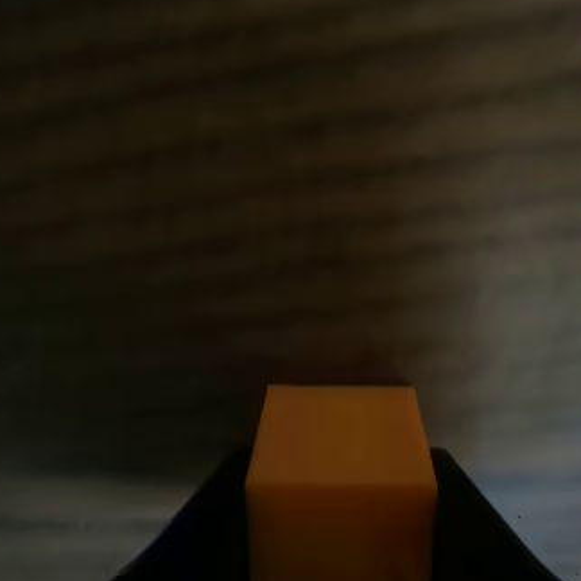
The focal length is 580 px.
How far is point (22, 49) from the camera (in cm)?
8.6
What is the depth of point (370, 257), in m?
0.097
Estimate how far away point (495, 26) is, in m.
0.087
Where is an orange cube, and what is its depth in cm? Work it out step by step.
Location: (339, 479)
Edges: (246, 487), (436, 487)
Span in pixels = 436 - 246 = 190 px
Real span ~ 2.5 cm
Depth = focal length * real span / span in pixels = 580 * 2.5 / 190 = 7.6 cm
